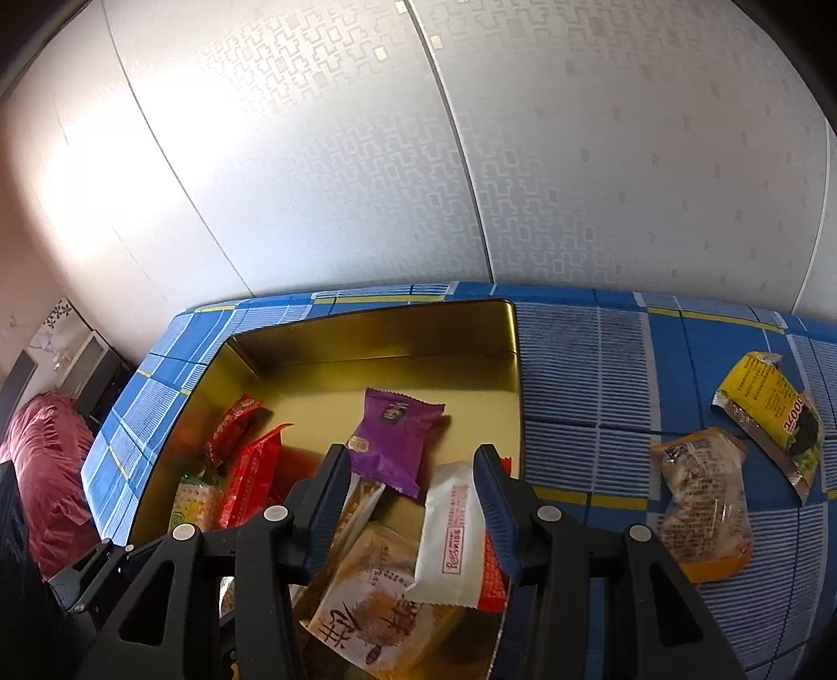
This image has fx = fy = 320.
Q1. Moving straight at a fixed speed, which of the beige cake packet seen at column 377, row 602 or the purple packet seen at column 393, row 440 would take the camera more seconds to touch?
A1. The purple packet.

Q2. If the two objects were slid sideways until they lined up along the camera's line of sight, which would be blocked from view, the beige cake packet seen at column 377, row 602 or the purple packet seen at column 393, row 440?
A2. The purple packet.

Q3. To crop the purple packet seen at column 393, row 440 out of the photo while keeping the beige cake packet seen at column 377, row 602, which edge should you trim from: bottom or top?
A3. Top.

